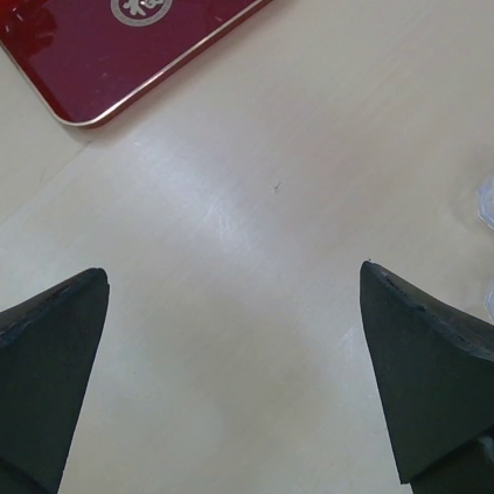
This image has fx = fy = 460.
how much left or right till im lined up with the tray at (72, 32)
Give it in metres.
0.146 left
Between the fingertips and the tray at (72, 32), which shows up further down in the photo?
the fingertips
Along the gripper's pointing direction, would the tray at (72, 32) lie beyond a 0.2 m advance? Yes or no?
yes
